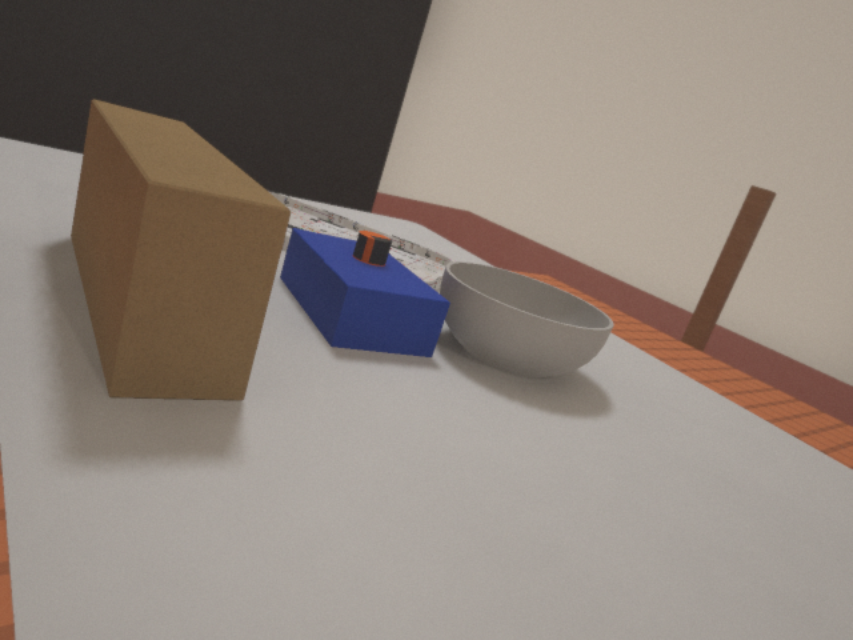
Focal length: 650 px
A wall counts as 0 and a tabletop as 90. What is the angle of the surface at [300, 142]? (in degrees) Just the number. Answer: 0
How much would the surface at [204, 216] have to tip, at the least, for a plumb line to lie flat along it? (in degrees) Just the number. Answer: 0
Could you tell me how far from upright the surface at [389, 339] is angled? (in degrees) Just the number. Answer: 0
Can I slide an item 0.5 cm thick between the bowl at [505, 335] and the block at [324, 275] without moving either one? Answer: yep
